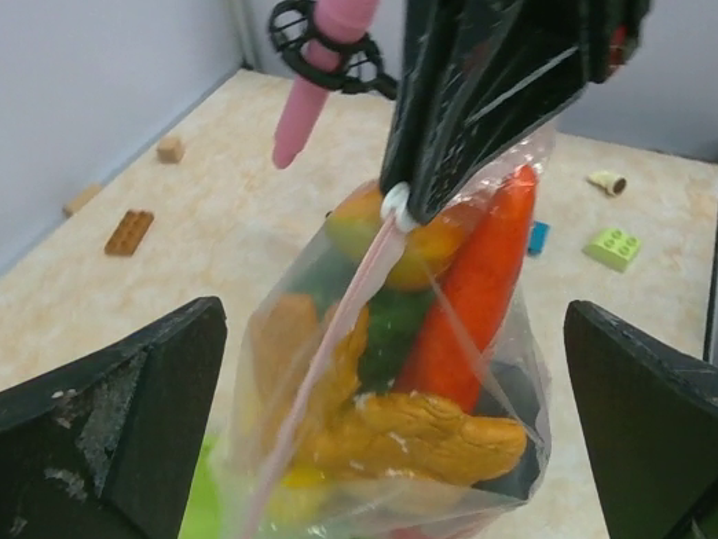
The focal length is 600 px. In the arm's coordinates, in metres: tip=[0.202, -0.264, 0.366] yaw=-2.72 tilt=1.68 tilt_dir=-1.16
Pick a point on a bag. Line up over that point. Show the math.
Bag: pixel (388, 377)
Where the gripper would land: below the picture
Gap right in the picture ≈ -0.011 m
Gap up in the picture ≈ 0.054 m
Picture right, in the arm's axes = (cos(yaw), sin(yaw)) = (cos(-2.72), sin(-2.72)) = (-0.912, -0.409)
Picture up, in the arm's axes = (-sin(yaw), cos(yaw)) = (0.409, -0.912)
Move = gap right * picture right + gap up * picture up = -0.011 * (-0.912, -0.409) + 0.054 * (0.409, -0.912) = (0.032, -0.045) m
New position = tip + move = (0.202, -0.264) + (0.032, -0.045) = (0.234, -0.309) m
Length of the move = sqrt(0.032^2 + (-0.045)^2) = 0.055 m
Already lined up (within 0.02 m)? 0.055 >= 0.02, so no
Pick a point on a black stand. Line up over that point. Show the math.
Black stand: pixel (326, 40)
Where the gripper would land: below the picture
Gap right in the picture ≈ -0.058 m
Gap up in the picture ≈ 0.345 m
Picture right, in the arm's axes = (cos(yaw), sin(yaw)) = (cos(-2.72), sin(-2.72)) = (-0.912, -0.409)
Picture up, in the arm's axes = (-sin(yaw), cos(yaw)) = (0.409, -0.912)
Move = gap right * picture right + gap up * picture up = -0.058 * (-0.912, -0.409) + 0.345 * (0.409, -0.912) = (0.194, -0.291) m
New position = tip + move = (0.202, -0.264) + (0.194, -0.291) = (0.396, -0.555) m
Length of the move = sqrt(0.194^2 + (-0.291)^2) = 0.350 m
Already lined up (within 0.02 m)? 0.350 >= 0.02, so no
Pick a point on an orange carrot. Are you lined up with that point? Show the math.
Orange carrot: pixel (477, 281)
Where the gripper would land: below the picture
Gap right in the picture ≈ 0.031 m
Gap up in the picture ≈ 0.071 m
Picture right, in the arm's axes = (cos(yaw), sin(yaw)) = (cos(-2.72), sin(-2.72)) = (-0.912, -0.409)
Picture up, in the arm's axes = (-sin(yaw), cos(yaw)) = (0.409, -0.912)
Move = gap right * picture right + gap up * picture up = 0.031 * (-0.912, -0.409) + 0.071 * (0.409, -0.912) = (0.001, -0.077) m
New position = tip + move = (0.202, -0.264) + (0.001, -0.077) = (0.203, -0.341) m
Length of the move = sqrt(0.001^2 + (-0.077)^2) = 0.077 m
Lined up (within 0.02 m)? 0.077 >= 0.02, so no
